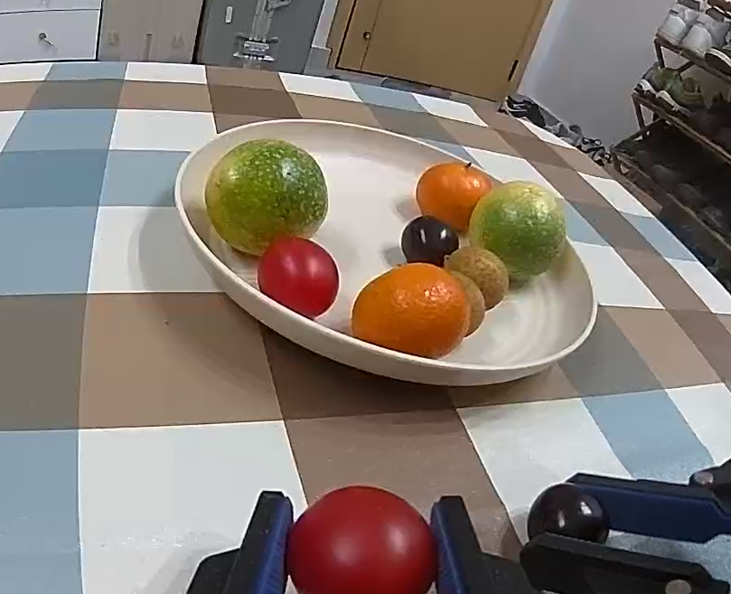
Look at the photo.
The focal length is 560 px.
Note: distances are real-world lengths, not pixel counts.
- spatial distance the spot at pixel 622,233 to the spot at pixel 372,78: 2.275 m.
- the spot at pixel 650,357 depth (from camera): 0.319 m.
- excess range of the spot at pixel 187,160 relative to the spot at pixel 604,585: 0.140 m.
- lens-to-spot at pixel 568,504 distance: 0.169 m.
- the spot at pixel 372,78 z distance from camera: 2.512 m.
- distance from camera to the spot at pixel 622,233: 0.471 m.
